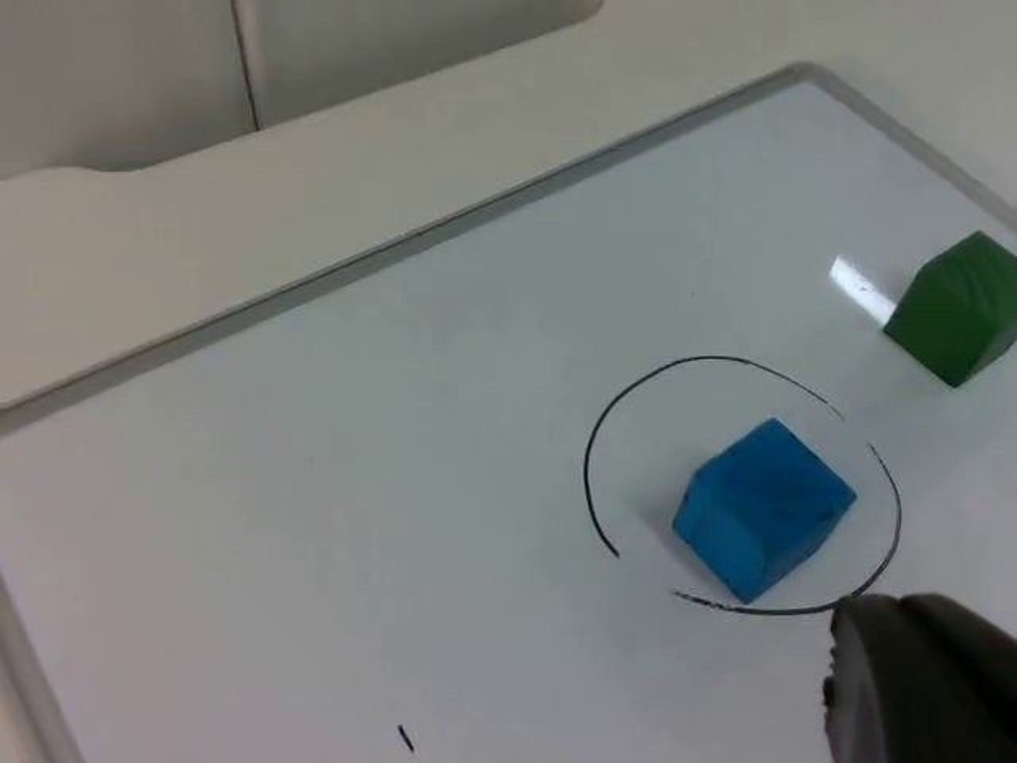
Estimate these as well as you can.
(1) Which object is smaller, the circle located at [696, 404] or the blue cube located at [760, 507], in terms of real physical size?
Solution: blue cube
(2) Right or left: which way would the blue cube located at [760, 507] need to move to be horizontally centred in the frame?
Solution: left
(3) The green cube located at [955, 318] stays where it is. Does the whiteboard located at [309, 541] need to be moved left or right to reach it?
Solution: right
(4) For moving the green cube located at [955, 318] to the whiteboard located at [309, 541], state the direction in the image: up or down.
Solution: down
